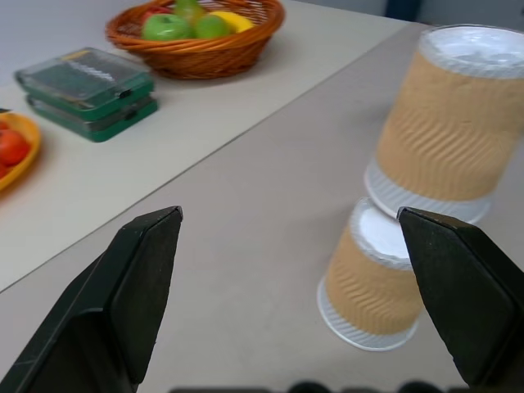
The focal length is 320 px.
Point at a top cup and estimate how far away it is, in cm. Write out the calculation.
Pixel: (448, 135)
Edge pixels: (396, 99), (514, 148)
Size in the image = √((514 − 396)² + (148 − 99)²) = 128 px
Physical size ≈ 5.5 cm
Depth = focal length × physical size ÷ size in the image = 320 × 5.5 ÷ 128 = 13.8 cm
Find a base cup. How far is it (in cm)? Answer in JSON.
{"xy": [372, 279], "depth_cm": 17.1}
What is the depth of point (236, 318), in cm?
22.3
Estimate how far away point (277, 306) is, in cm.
22.9
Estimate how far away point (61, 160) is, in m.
0.363
